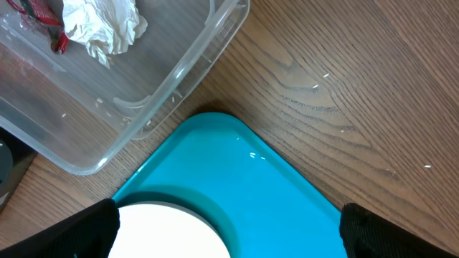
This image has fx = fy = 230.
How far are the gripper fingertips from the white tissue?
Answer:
About 182mm.
